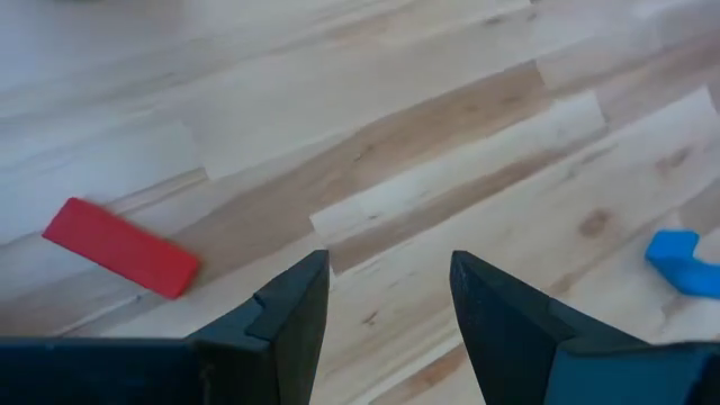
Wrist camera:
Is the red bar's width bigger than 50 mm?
no
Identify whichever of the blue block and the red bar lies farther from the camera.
the blue block
